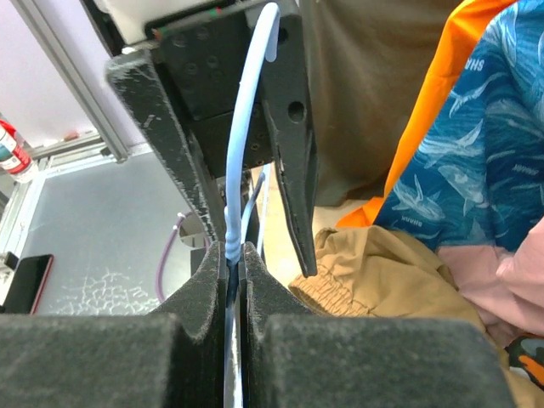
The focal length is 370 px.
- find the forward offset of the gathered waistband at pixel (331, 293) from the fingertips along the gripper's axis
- 11.5 centimetres more.
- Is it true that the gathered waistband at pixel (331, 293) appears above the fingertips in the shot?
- No.
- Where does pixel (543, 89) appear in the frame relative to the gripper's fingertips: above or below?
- In the frame, pixel (543, 89) is above the gripper's fingertips.
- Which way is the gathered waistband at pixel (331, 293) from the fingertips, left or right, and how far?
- Maybe 11.3 centimetres right.
